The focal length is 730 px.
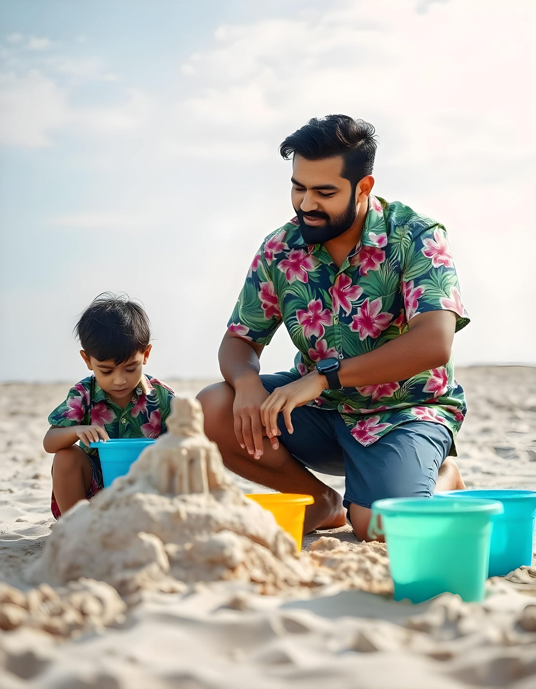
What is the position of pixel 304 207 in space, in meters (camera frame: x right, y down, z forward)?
(0.15, -0.58, 3.09)

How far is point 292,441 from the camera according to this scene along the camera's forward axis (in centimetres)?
335

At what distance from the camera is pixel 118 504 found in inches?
72.4

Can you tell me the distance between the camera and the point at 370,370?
111 inches

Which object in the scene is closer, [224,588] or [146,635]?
[146,635]

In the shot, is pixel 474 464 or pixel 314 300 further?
pixel 474 464

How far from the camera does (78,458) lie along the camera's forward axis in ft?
9.80

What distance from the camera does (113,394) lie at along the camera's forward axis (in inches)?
123

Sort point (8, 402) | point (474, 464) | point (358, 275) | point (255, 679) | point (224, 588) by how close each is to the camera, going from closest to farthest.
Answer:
point (255, 679) → point (224, 588) → point (358, 275) → point (474, 464) → point (8, 402)

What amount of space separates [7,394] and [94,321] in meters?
11.7

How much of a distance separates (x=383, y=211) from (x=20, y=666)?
2.48 metres

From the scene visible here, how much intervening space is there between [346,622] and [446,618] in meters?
0.23

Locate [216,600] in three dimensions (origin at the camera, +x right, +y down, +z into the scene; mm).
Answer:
(-117, 575, 1645)

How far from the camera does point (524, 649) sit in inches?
56.5

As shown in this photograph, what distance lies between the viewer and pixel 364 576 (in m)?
2.03

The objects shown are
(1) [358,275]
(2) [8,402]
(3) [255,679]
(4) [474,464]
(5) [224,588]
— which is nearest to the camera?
(3) [255,679]

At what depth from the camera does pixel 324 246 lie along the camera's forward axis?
10.7 feet

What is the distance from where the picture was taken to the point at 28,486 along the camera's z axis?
184 inches

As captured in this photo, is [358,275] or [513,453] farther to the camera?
[513,453]

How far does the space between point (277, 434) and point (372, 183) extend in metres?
1.23

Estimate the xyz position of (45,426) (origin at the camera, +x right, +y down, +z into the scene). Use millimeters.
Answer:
(-2434, 900, 8008)

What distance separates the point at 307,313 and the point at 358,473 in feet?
2.41

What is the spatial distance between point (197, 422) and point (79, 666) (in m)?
0.70
